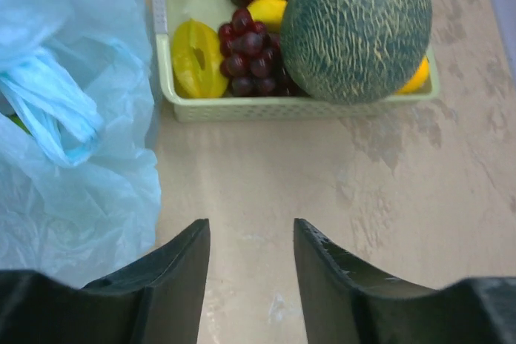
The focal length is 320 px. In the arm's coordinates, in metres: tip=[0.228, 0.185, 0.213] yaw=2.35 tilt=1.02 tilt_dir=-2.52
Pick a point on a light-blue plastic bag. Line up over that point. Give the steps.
Light-blue plastic bag: at (47, 210)
Going straight down, the gripper lands at: (205, 230)
Error right in the picture ≈ -0.100 m
Error up in the picture ≈ 0.009 m
Picture right, in the arm's axes = (cos(yaw), sin(yaw)) = (cos(2.35), sin(2.35)) = (-0.703, 0.711)
Picture up, in the arm's axes = (-sin(yaw), cos(yaw)) = (-0.711, -0.703)
Move = error right * picture right + error up * picture up = -0.100 * (-0.703, 0.711) + 0.009 * (-0.711, -0.703) = (0.064, -0.077) m
New position = tip + move = (0.228, 0.185) + (0.064, -0.077) = (0.292, 0.108) m
Distance to move = sqrt(0.064^2 + (-0.077)^2) = 0.100 m
Lined up already (within 0.02 m)? 0.100 >= 0.02, so no
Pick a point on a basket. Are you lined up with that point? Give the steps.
Basket: at (181, 4)
Going straight down, the gripper lands at: (205, 230)
Error right in the picture ≈ -0.036 m
Error up in the picture ≈ 0.256 m
Picture right, in the arm's axes = (cos(yaw), sin(yaw)) = (cos(2.35), sin(2.35)) = (-0.703, 0.711)
Picture up, in the arm's axes = (-sin(yaw), cos(yaw)) = (-0.711, -0.703)
Move = error right * picture right + error up * picture up = -0.036 * (-0.703, 0.711) + 0.256 * (-0.711, -0.703) = (-0.157, -0.206) m
New position = tip + move = (0.228, 0.185) + (-0.157, -0.206) = (0.071, -0.021) m
Distance to move = sqrt((-0.157)^2 + (-0.206)^2) = 0.259 m
Lined up (within 0.02 m)? 0.259 >= 0.02, so no
